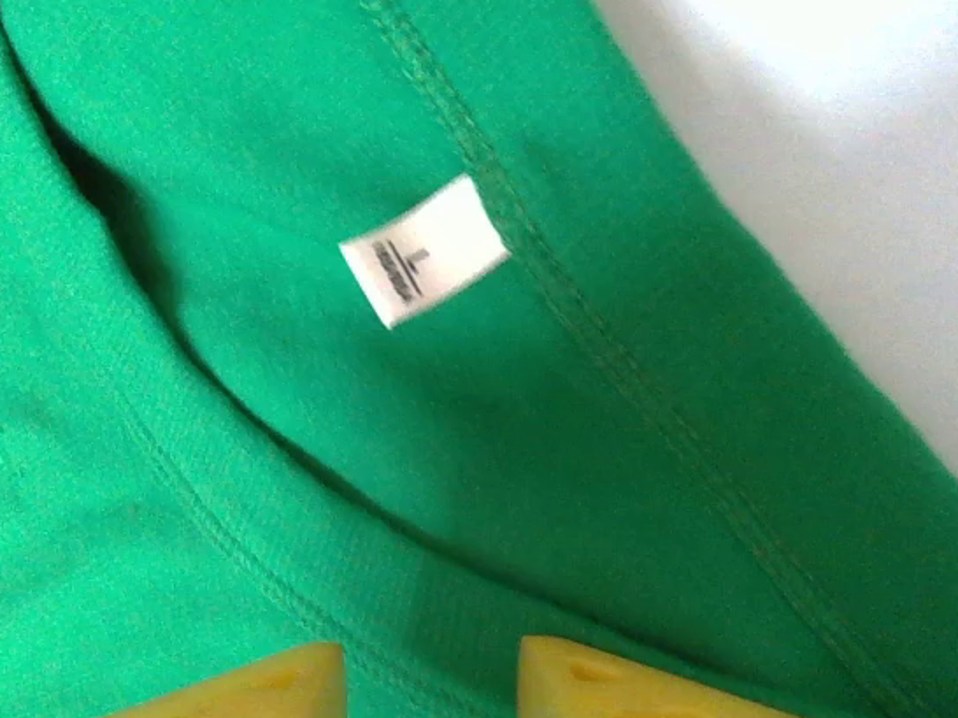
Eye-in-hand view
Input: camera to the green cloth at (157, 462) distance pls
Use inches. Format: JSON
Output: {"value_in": 4.9}
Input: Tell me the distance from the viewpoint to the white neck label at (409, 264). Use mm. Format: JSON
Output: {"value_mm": 104}
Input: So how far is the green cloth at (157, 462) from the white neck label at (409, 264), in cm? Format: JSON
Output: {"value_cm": 5.9}
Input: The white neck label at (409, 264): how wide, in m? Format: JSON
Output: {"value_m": 0.014}
